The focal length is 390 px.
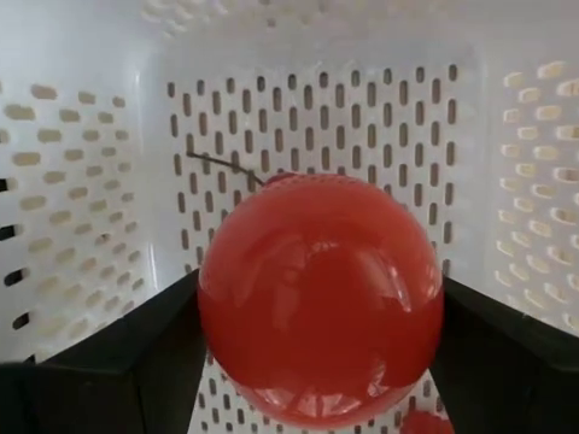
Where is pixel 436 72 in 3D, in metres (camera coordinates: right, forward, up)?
(0.050, 0.135, 0.049)

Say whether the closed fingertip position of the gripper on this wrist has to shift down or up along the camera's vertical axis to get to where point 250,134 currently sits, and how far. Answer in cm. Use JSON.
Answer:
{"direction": "up", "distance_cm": 5.0}

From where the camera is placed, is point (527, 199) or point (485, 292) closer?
point (527, 199)

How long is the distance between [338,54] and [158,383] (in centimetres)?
11.5

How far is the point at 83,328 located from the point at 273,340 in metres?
0.070

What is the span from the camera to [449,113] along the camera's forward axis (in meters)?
0.139

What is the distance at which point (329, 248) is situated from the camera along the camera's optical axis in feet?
0.246

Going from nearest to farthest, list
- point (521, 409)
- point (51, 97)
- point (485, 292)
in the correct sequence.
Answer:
point (521, 409)
point (51, 97)
point (485, 292)

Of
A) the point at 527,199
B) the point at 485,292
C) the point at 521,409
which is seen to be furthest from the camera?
the point at 485,292

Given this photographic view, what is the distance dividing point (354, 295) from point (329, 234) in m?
0.013

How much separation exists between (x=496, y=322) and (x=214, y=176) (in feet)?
0.344

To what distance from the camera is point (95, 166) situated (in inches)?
4.74

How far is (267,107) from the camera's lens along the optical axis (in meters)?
0.141

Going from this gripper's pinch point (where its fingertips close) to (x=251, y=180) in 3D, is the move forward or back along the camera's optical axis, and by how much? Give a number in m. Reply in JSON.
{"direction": "forward", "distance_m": 0.038}

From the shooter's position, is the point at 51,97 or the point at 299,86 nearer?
the point at 51,97

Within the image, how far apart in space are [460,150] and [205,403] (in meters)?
0.144

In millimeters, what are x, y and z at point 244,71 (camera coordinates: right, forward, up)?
(-16, 138, 52)

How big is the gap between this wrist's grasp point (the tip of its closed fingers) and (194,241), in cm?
6.2

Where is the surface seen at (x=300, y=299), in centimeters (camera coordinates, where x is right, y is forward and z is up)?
(0.2, 7.6, -1.6)

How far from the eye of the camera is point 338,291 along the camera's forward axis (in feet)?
0.246

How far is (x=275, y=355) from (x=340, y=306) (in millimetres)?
16

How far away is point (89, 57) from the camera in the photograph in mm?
112

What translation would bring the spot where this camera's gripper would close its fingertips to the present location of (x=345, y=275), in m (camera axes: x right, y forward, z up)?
(0.004, -0.035, 0.008)

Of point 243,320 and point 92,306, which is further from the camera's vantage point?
point 92,306

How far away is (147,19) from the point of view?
11.5cm

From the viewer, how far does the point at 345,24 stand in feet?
0.411

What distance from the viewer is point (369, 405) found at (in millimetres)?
79
